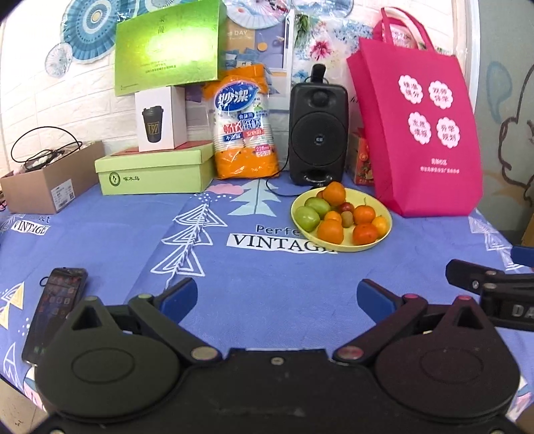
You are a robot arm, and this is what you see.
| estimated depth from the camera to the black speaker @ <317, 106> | 18.8 in |
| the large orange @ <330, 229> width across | 1.6 in |
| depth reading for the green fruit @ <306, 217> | 15.8 in |
